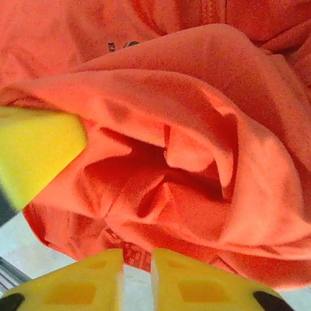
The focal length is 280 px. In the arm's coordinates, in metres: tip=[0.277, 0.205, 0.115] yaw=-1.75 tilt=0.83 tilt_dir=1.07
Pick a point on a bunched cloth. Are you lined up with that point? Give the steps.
Bunched cloth: pixel (207, 91)
Going straight down, the gripper lands at: (220, 213)
Gap right in the picture ≈ 0.001 m
Gap up in the picture ≈ 0.055 m
Picture right, in the arm's axes = (cos(yaw), sin(yaw)) = (cos(-1.75), sin(-1.75)) = (-0.178, -0.984)
Picture up, in the arm's axes = (-sin(yaw), cos(yaw)) = (0.984, -0.178)
Move = gap right · picture right + gap up · picture up = 0.001 · (-0.178, -0.984) + 0.055 · (0.984, -0.178) = (0.054, -0.011) m
Target = tip + move = (0.277, 0.205) + (0.054, -0.011) = (0.331, 0.194) m
Distance to move = √(0.054² + (-0.011)²) = 0.055 m
Lined up (within 0.02 m)? 0.055 ≥ 0.02, so no
